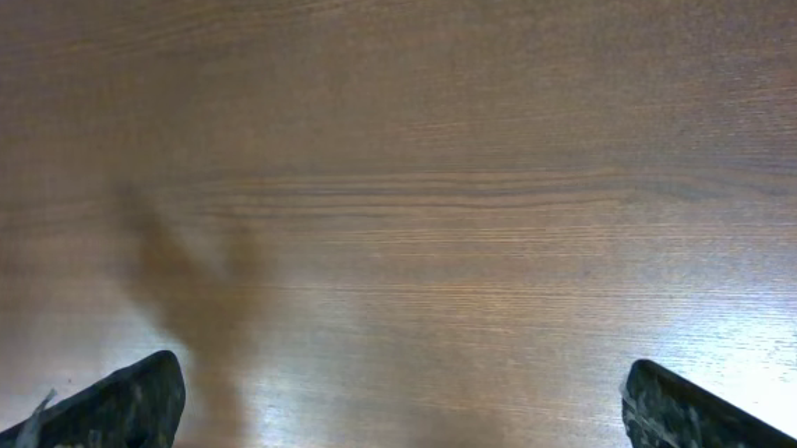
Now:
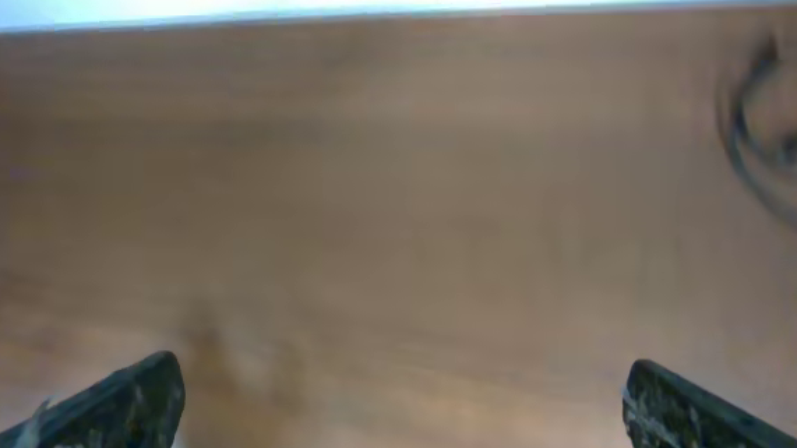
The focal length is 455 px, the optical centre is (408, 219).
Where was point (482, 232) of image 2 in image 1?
[403, 31]
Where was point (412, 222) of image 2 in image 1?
[321, 40]
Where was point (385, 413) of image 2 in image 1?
[344, 259]
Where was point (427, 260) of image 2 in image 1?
[348, 82]
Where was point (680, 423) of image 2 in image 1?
on the gripper
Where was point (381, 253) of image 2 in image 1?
[296, 87]
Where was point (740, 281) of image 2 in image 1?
[726, 14]
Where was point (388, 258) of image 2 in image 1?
[305, 92]
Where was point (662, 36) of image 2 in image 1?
out of view
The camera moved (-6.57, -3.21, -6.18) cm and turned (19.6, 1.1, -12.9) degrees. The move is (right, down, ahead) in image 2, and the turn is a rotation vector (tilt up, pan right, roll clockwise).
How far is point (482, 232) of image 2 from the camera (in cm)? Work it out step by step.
Match in image 1: (403, 31)
Lens distortion: small
With the camera's turn undone = (403, 31) rotated by (-19.6, -1.1, 12.9) degrees = (417, 198)
Parallax in x = 417 - 482 = -65 px
Pixels from centre = 417 - 408 = 9 px
Depth = (focal length * move right - pixels from centre * move ahead) / parallax = (455 * (-6.57) - 9 * (-6.18)) / (-65) = (-2989.35 - (-55.62)) / (-65) = -2933.73 / (-65) = 45.1 cm
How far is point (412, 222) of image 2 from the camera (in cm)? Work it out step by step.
Match in image 1: (321, 40)
Lens distortion: small
With the camera's turn undone = (321, 40) rotated by (-19.6, -1.1, 12.9) degrees = (341, 188)
Parallax in x = 341 - 412 = -71 px
Pixels from centre = 341 - 408 = -67 px
Depth = (focal length * move right - pixels from centre * move ahead) / parallax = (455 * (-6.57) - (-67) * (-6.18)) / (-71) = (-2989.35 - 414.06) / (-71) = -3403.41 / (-71) = 47.9 cm
